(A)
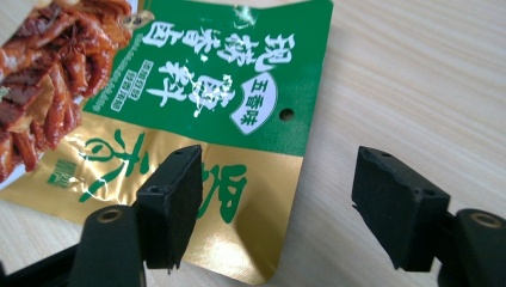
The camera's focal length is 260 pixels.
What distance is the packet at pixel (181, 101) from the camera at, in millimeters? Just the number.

155

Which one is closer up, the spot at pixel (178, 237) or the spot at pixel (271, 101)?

spot at pixel (178, 237)

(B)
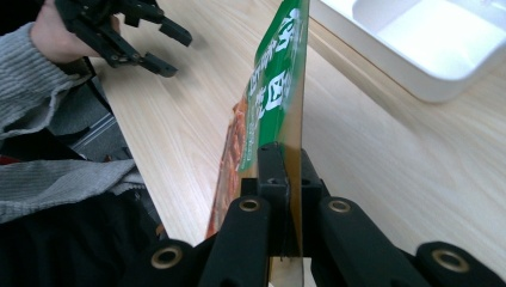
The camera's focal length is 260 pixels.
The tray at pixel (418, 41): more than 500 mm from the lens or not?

No.

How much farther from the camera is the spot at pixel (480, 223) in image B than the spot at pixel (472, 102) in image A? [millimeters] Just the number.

54

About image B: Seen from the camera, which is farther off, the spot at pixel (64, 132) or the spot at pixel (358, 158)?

spot at pixel (64, 132)

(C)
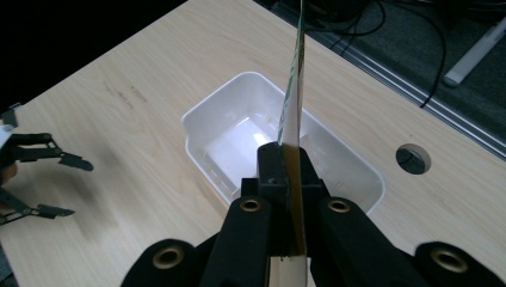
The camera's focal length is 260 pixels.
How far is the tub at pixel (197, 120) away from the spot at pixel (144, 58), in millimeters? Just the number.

248

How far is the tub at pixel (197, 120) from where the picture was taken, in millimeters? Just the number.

352

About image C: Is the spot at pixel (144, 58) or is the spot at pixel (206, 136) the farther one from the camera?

spot at pixel (144, 58)

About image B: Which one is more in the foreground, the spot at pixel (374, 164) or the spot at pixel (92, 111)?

spot at pixel (374, 164)

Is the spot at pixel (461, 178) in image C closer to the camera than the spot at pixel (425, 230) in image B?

No.

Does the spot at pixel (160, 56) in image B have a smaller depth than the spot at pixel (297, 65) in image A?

No.

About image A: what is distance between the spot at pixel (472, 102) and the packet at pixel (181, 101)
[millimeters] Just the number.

166

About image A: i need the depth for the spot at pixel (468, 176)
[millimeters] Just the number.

128

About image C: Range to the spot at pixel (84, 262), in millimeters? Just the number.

353

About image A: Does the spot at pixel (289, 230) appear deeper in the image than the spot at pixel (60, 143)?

No.

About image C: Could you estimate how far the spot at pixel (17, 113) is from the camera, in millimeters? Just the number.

474

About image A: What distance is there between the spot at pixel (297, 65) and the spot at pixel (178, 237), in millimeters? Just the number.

119

